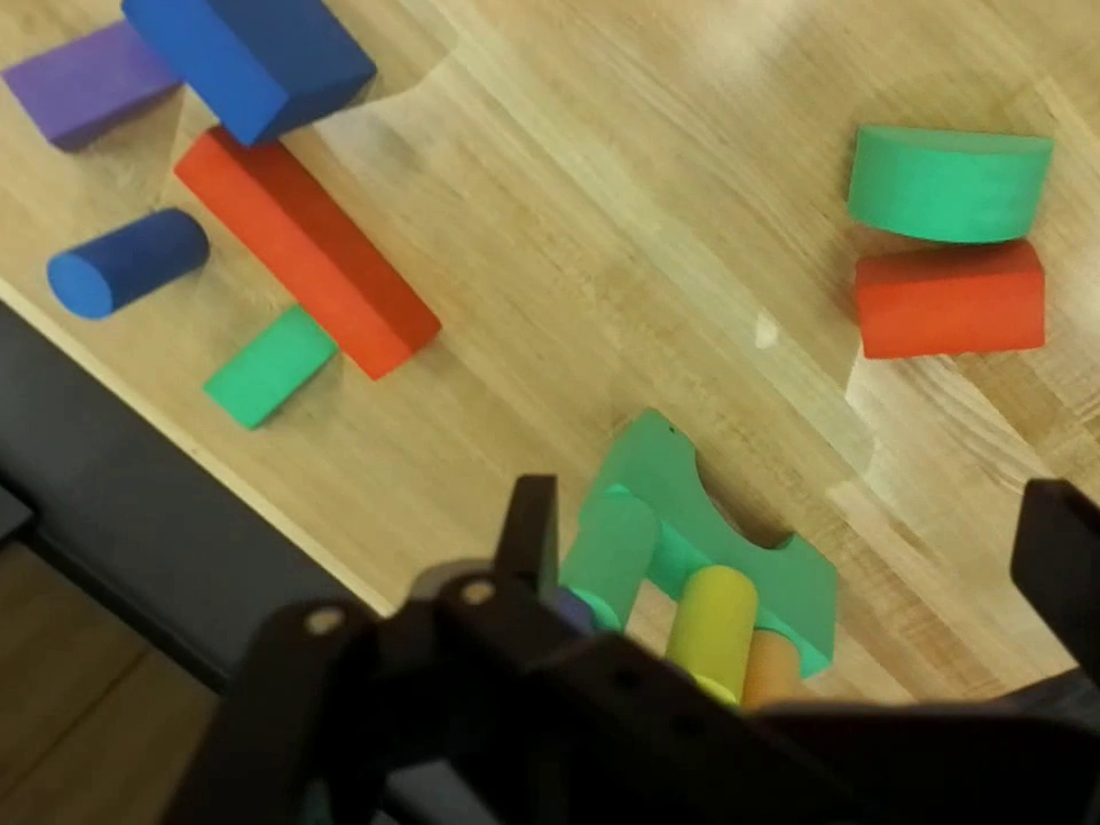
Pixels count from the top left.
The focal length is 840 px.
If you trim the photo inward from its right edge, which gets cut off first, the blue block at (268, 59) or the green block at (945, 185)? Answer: The green block.
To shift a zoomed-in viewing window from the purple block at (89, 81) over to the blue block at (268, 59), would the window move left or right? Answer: Right.
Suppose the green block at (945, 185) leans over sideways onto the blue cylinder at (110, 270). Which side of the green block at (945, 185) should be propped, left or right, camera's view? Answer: Left.
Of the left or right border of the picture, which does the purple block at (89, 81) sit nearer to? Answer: Left.
